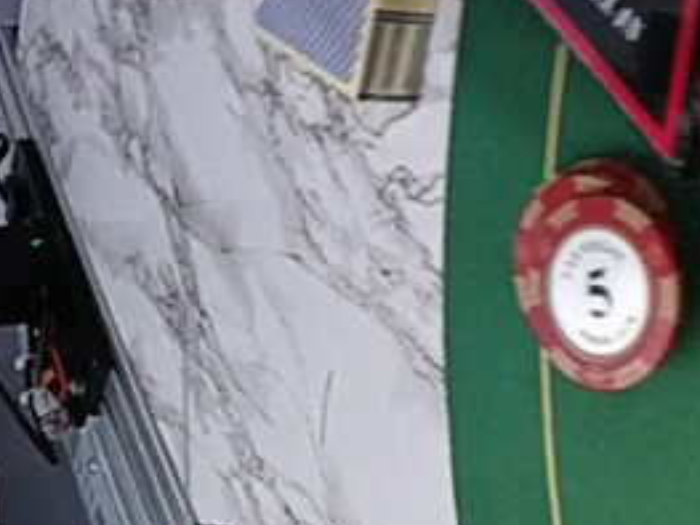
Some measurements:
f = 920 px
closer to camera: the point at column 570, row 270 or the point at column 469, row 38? point at column 570, row 270
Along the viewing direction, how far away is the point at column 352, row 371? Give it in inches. 11.4
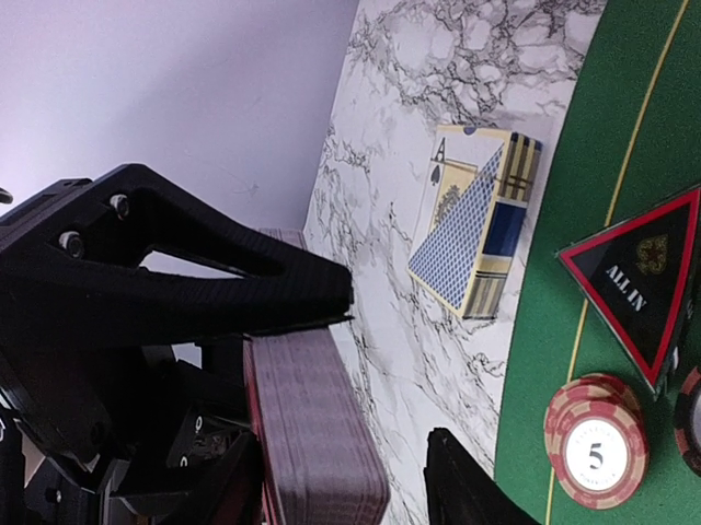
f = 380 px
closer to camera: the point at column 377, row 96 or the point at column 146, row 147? point at column 377, row 96
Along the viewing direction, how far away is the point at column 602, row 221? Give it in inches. 4.7
